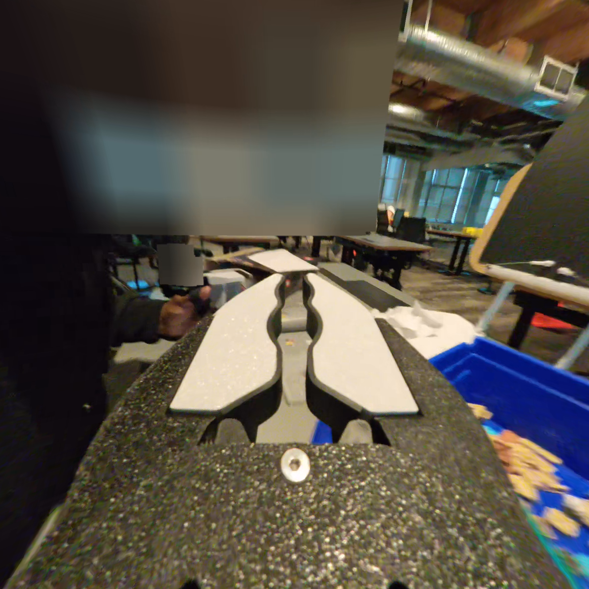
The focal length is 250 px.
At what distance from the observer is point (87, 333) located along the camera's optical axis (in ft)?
0.741

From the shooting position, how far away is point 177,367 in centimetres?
7.4

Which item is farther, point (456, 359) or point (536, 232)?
point (536, 232)

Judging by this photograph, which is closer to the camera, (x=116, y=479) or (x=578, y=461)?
(x=116, y=479)

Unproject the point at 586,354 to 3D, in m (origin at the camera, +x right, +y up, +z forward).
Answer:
(2.537, -0.519, 2.150)

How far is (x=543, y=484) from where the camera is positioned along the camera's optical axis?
249 millimetres

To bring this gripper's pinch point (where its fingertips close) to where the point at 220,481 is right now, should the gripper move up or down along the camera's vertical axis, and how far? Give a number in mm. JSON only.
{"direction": "down", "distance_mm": 45}

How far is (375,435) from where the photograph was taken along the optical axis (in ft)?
0.201

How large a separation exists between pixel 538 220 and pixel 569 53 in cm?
520.5

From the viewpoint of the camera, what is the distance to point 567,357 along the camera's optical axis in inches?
15.56

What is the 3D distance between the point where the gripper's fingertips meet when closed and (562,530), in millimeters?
320

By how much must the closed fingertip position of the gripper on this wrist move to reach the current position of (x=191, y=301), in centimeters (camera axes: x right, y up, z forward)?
(-17.1, -2.2, 26.8)

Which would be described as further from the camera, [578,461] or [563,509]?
[578,461]

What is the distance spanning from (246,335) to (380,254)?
2.877 m

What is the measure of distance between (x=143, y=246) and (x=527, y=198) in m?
0.901

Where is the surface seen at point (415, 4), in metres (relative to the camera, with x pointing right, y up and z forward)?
(1.278, 3.060, 2.610)

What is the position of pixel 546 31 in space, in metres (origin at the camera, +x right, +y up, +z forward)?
(3.340, 3.486, 3.271)

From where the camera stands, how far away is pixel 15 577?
0.173 metres

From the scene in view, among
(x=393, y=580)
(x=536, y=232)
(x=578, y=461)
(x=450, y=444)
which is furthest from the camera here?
(x=536, y=232)

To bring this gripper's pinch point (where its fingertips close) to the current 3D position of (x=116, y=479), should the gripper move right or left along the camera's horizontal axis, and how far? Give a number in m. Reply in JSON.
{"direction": "left", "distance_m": 0.036}

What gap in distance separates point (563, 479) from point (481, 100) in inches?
256.71

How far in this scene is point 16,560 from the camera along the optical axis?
173 millimetres

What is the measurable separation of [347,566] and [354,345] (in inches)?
2.08

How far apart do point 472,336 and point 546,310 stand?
1445mm

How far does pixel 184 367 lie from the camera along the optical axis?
74 mm

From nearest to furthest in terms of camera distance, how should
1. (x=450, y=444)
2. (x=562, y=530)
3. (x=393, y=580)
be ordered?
(x=393, y=580) → (x=450, y=444) → (x=562, y=530)

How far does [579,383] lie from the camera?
0.862ft
